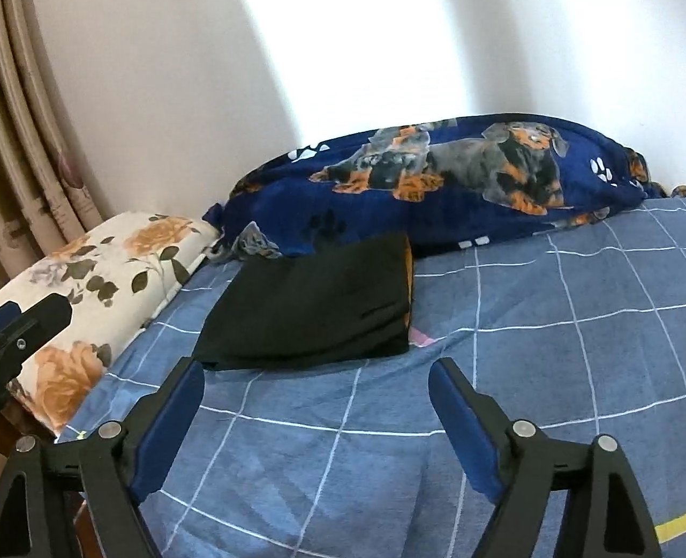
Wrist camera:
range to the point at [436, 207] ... 46.2 cm
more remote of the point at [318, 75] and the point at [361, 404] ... the point at [318, 75]
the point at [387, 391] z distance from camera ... 32.4 cm
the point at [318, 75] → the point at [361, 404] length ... 57.7 cm
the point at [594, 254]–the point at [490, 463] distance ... 45.4 cm
